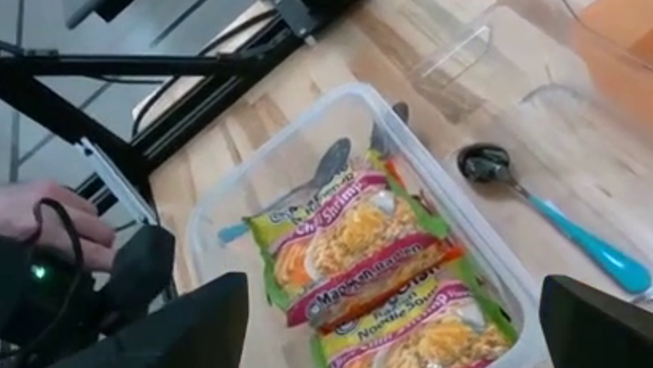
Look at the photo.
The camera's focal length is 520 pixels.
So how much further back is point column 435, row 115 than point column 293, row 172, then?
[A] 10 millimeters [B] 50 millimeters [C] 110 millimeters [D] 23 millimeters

C

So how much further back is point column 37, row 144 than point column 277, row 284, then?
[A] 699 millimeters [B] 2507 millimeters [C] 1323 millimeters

B

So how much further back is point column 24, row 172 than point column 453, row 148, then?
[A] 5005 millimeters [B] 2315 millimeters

B

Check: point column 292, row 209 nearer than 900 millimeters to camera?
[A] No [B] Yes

B

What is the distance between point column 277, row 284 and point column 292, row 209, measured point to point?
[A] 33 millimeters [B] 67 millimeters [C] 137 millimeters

B

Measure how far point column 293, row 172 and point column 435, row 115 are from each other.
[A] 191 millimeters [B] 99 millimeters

A

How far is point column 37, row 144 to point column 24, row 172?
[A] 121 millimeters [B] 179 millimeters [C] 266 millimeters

B

